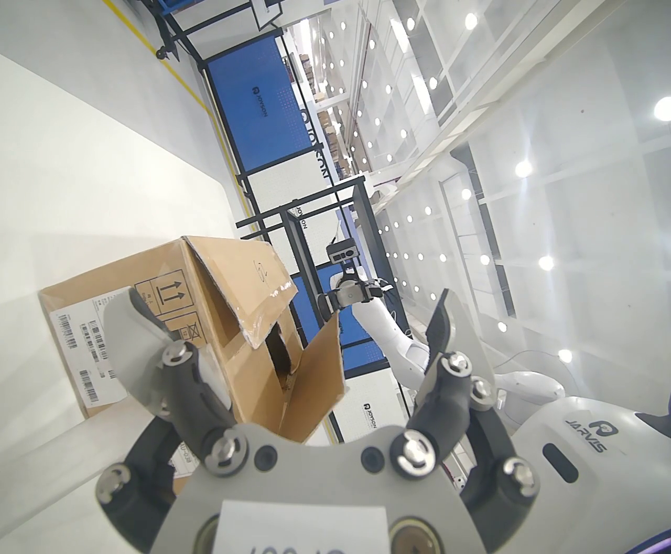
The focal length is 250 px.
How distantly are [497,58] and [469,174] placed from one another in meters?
1.782

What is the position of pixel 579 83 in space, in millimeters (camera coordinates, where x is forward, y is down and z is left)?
(2884, -2602, -3406)

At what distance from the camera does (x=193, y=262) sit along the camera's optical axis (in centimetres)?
20.3

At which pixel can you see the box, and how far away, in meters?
(225, 351), 0.210 meters

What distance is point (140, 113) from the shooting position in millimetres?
1574

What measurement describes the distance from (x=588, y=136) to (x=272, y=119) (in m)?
4.105

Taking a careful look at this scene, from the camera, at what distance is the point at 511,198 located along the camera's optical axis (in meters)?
4.054

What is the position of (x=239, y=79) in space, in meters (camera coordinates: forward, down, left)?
(2.980, -2.491, 0.996)

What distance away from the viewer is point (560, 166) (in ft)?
10.989

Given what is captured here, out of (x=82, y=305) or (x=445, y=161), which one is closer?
(x=82, y=305)

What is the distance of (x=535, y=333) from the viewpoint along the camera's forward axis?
13.762 feet

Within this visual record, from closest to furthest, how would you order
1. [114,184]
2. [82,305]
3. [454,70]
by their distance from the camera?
[82,305]
[114,184]
[454,70]

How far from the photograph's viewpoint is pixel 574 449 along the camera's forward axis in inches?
12.51

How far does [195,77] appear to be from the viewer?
2748 millimetres

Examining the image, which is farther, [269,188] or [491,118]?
[491,118]

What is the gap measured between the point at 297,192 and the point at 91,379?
318.6 centimetres

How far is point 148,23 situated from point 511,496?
10.968 ft

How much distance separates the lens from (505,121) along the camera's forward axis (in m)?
3.855
